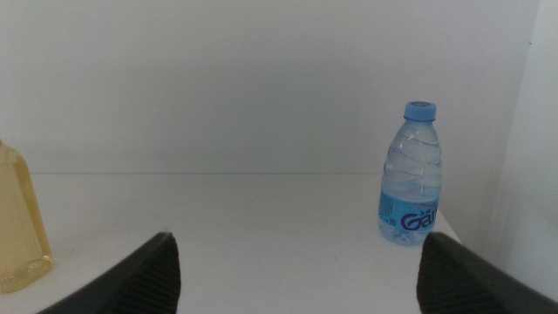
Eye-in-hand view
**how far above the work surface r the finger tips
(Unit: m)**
0.192 m

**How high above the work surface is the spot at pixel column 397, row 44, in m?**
0.210 m

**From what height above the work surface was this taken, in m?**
0.264 m

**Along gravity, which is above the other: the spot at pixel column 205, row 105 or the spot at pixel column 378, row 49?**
The spot at pixel column 378, row 49

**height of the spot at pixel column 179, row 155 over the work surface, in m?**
0.029 m

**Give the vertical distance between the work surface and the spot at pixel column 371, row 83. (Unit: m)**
0.152 m

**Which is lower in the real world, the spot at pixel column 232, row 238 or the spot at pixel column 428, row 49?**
The spot at pixel column 232, row 238

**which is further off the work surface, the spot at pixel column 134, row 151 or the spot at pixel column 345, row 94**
The spot at pixel column 345, row 94

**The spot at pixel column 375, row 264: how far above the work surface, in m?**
0.000 m

